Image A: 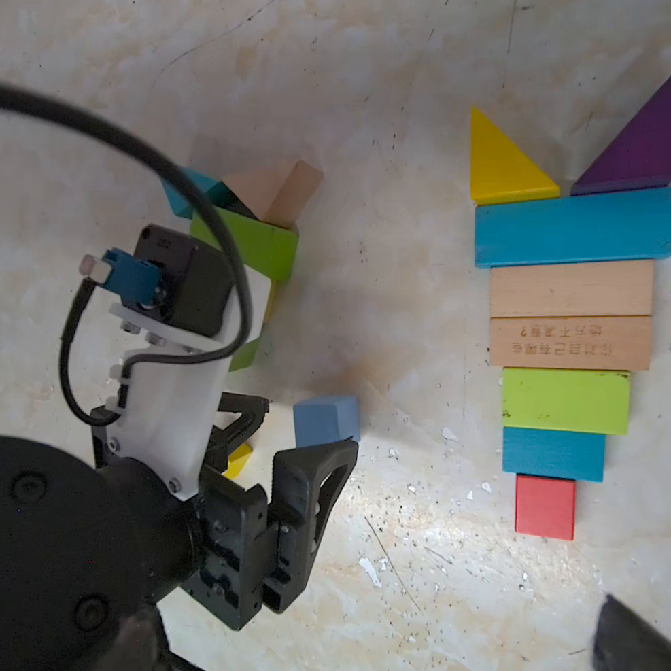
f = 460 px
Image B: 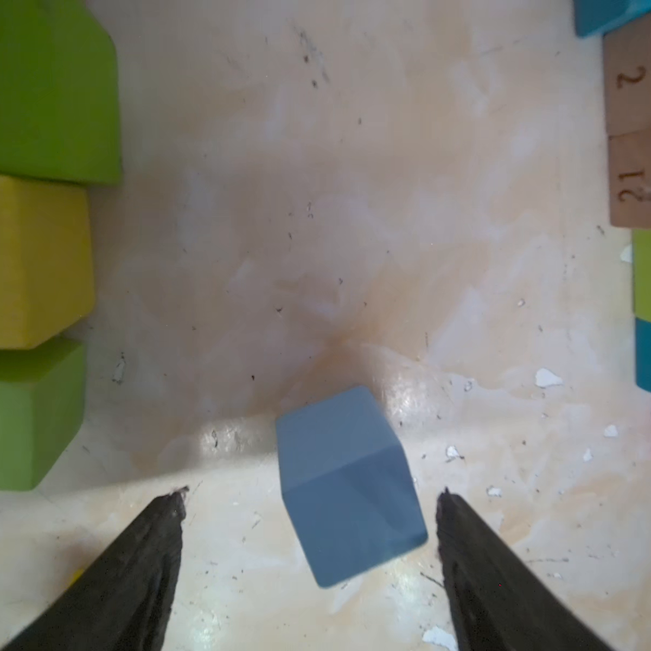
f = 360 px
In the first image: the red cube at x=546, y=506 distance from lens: 25 cm
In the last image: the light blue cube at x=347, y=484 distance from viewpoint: 8 cm
